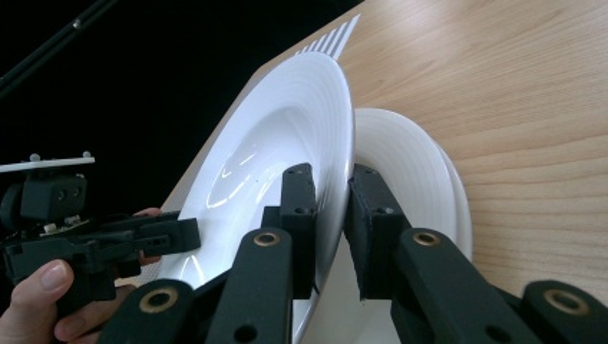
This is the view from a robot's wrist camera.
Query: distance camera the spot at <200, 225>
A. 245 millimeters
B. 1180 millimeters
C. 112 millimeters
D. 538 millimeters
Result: A.
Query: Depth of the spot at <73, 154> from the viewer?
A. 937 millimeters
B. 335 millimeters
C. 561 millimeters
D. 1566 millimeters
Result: A.
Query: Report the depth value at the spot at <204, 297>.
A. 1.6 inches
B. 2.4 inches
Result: B.
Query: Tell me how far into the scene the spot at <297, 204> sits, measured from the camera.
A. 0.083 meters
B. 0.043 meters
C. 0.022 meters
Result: A.
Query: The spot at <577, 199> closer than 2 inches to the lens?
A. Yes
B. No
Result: B.
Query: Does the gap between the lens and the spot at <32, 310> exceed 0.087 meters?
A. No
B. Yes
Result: B.
